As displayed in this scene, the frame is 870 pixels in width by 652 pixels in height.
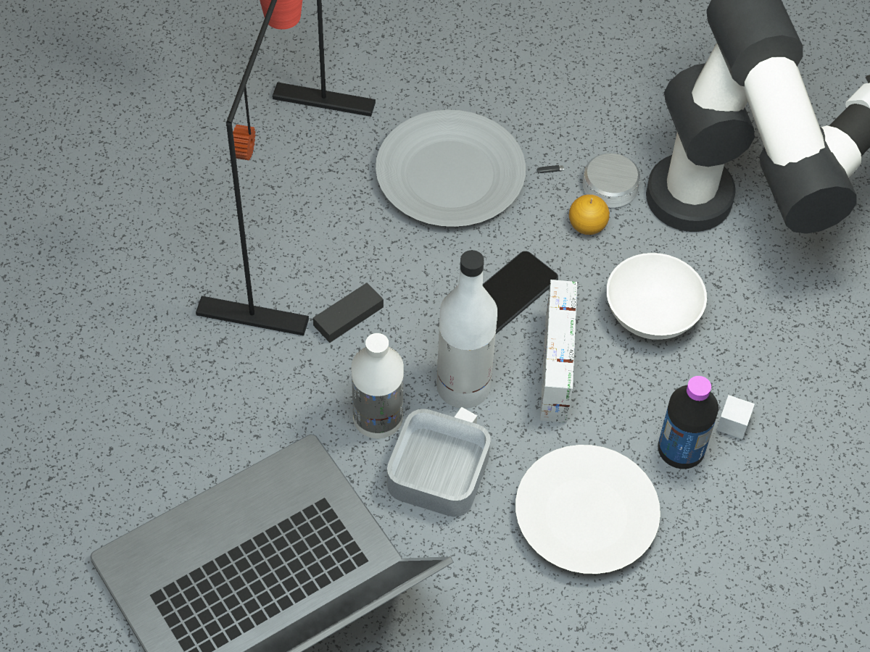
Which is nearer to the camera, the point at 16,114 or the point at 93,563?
the point at 93,563

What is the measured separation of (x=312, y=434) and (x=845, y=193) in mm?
792

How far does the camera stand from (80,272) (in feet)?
8.06

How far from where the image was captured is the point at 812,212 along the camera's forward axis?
88.95 inches

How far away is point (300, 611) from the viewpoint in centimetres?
215.3

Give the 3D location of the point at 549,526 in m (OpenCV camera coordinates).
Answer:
(0.152, 0.268, 2.238)

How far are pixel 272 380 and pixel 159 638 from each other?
41.4 centimetres

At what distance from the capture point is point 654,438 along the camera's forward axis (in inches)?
91.39

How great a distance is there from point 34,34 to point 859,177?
1.33 metres

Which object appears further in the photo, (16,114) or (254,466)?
(16,114)

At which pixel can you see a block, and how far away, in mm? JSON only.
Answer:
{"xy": [348, 312], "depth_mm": 2402}

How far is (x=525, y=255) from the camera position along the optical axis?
8.142 feet

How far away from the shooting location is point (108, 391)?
7.691ft

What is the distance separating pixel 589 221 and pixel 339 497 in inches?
22.47

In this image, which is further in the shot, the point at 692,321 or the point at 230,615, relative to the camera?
the point at 692,321

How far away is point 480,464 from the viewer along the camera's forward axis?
7.350 ft

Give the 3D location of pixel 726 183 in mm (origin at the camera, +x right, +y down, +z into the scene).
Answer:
(439, -215, 2531)

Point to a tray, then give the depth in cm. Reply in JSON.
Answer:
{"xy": [438, 462], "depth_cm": 228.9}

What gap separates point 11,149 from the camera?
2.58 meters
